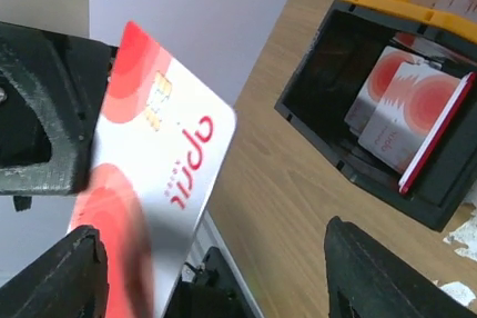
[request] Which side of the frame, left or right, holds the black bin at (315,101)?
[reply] right
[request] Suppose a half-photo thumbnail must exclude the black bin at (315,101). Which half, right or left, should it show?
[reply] left
